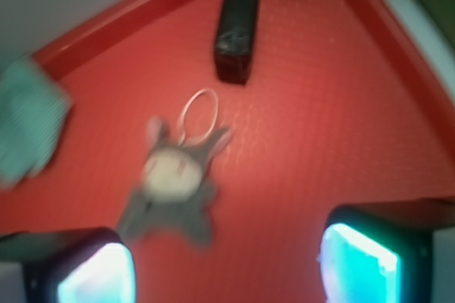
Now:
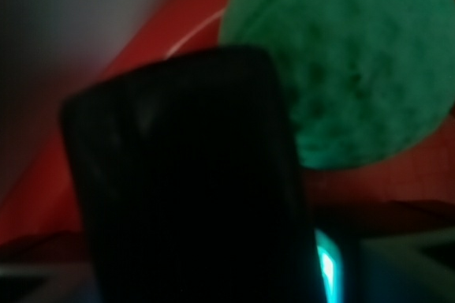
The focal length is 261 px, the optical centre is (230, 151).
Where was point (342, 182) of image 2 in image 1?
out of view
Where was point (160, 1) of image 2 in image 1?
out of view
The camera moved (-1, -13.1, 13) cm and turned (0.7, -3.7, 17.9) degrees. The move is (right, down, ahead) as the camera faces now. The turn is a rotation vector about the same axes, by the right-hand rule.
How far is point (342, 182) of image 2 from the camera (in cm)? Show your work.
In image 1: out of view, so can't triangulate
Depth by eye ~ 6.1 cm
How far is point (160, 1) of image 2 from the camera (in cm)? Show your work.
In image 1: out of view, so can't triangulate
Depth by eye ~ 5.4 cm
